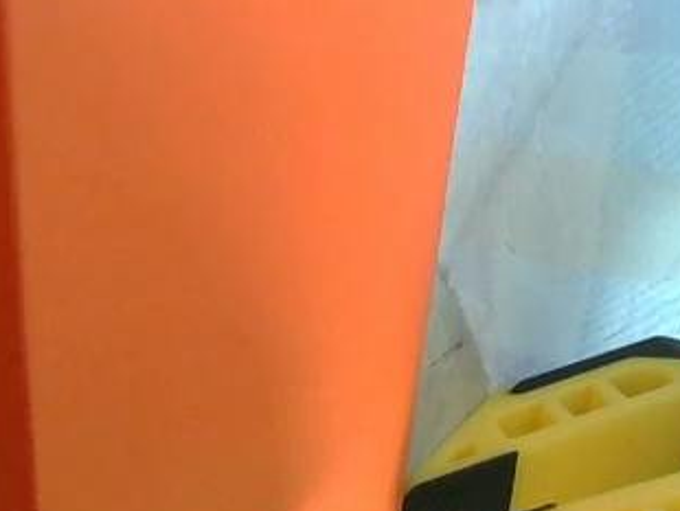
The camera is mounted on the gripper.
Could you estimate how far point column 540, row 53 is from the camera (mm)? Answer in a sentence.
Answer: Point column 540, row 53 is at a depth of 163 millimetres.
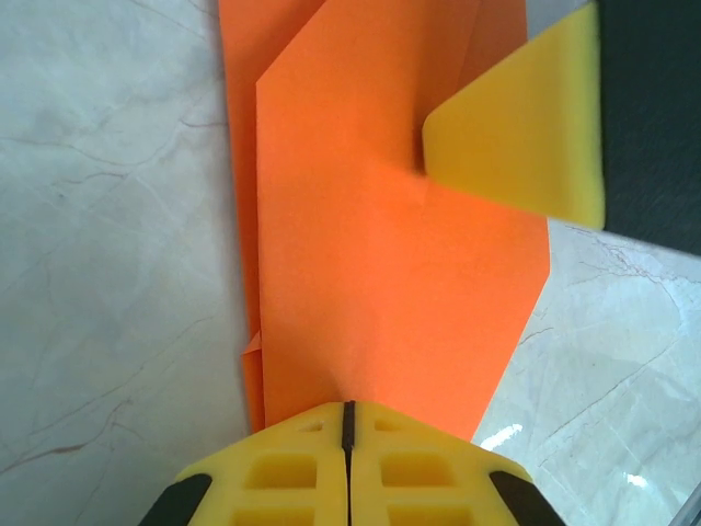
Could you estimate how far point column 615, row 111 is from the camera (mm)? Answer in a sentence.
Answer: Point column 615, row 111 is at a depth of 65 millimetres.
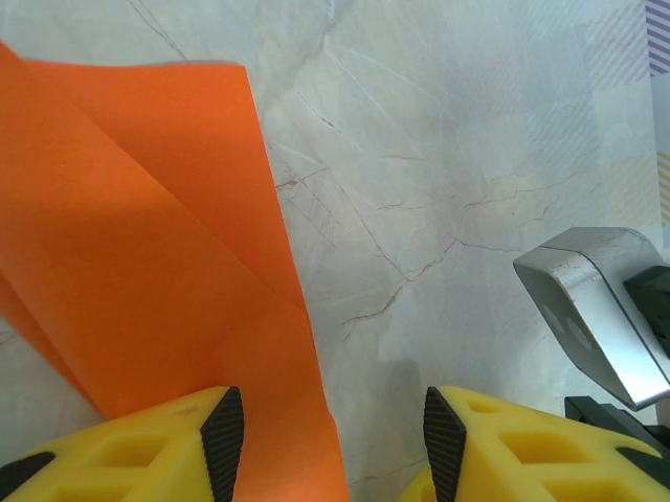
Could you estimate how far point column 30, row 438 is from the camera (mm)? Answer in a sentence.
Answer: Point column 30, row 438 is at a depth of 73 millimetres.
